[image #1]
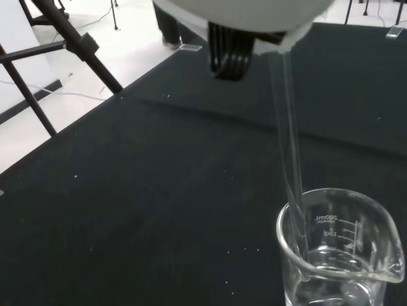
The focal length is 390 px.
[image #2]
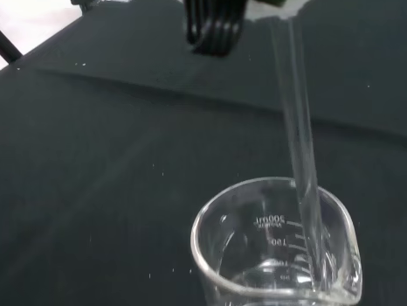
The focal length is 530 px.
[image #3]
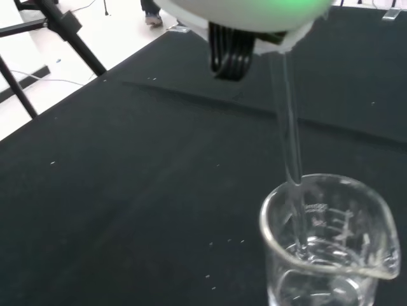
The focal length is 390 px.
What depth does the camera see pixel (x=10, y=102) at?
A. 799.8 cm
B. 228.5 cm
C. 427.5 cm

B

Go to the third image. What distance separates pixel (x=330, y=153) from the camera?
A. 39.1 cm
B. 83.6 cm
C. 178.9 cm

A

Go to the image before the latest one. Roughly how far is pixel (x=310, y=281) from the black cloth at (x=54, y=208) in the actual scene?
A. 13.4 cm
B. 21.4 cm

B

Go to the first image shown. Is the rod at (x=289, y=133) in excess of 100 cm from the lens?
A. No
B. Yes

A

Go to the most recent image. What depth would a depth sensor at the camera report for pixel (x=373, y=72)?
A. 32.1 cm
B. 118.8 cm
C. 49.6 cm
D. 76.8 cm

C

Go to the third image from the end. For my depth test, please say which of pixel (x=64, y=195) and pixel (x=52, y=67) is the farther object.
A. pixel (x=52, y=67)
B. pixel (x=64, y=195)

A

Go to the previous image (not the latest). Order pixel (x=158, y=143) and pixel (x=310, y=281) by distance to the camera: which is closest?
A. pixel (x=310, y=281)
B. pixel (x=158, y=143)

A

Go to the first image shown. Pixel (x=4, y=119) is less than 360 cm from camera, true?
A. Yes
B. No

A

